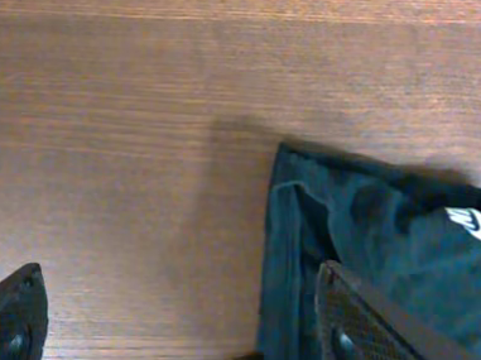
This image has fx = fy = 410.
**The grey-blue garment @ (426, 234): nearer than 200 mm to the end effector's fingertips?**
no

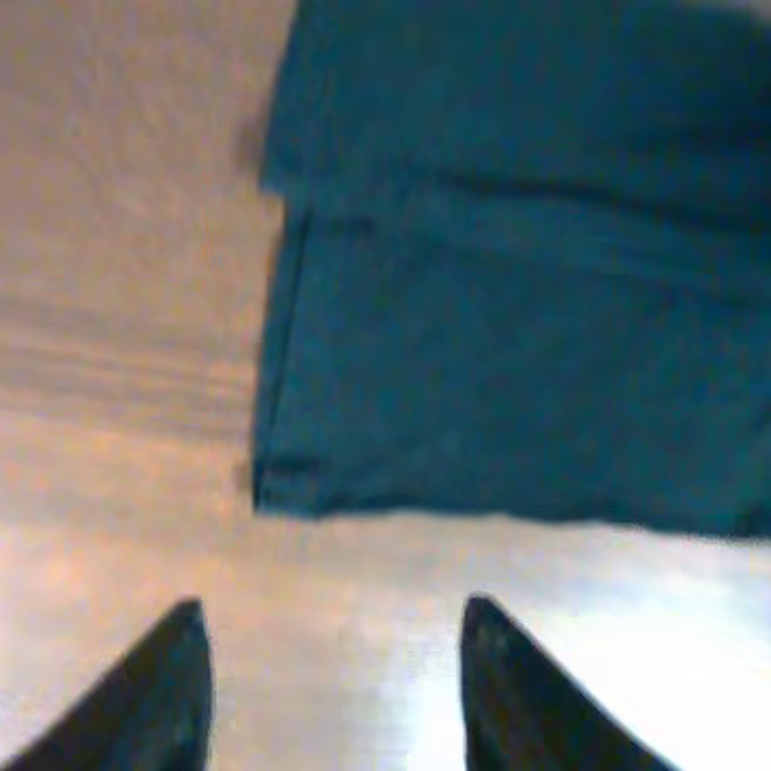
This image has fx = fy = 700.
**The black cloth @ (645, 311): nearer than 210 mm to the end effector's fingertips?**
no

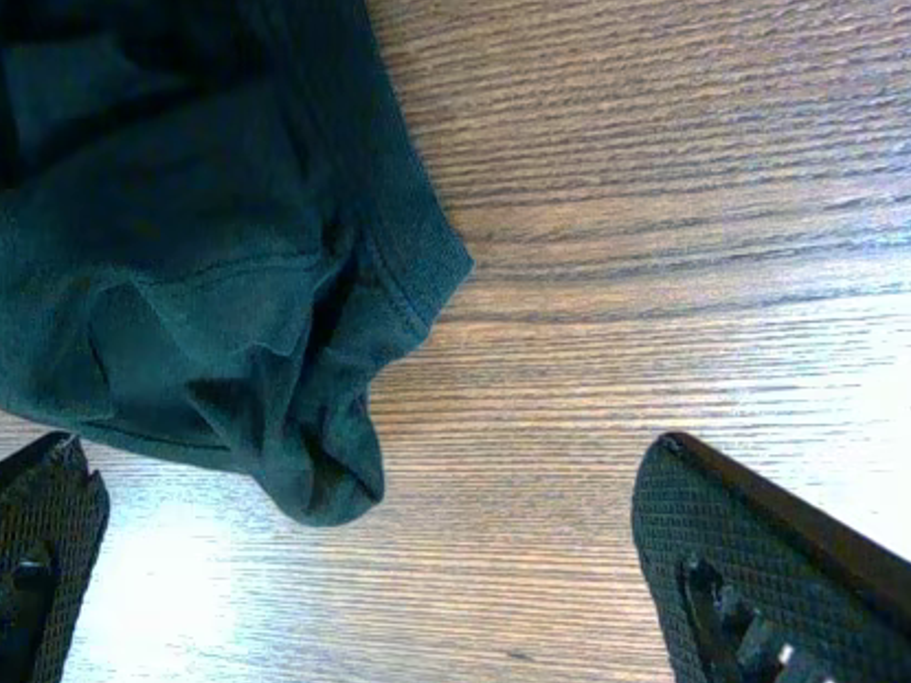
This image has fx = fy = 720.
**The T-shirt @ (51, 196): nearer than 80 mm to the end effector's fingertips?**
no

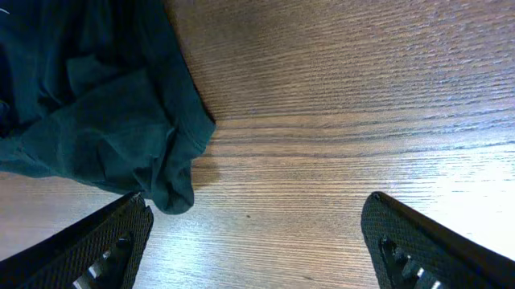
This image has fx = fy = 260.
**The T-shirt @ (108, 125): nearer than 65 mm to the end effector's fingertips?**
no

